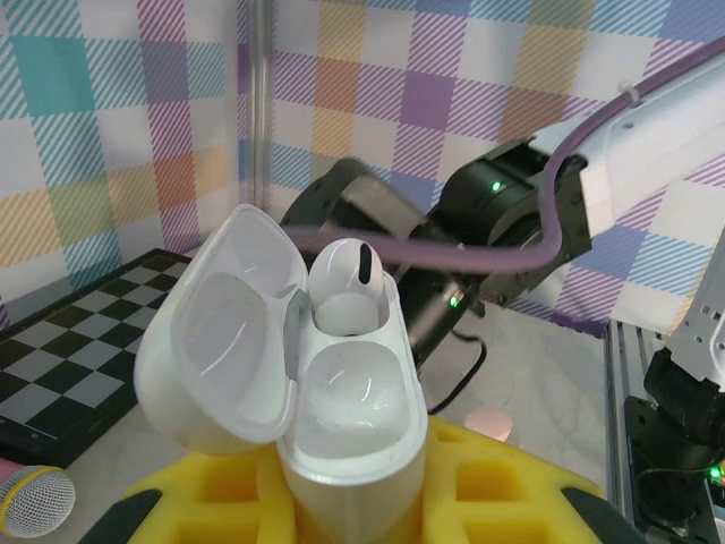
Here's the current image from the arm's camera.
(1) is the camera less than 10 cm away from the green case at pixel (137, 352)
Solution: I can't see the green case here.
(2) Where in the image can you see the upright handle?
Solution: I can't find the upright handle in this picture.
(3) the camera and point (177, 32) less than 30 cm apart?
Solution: Nope.
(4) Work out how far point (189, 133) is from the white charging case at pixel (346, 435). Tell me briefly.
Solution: ~81.8 cm
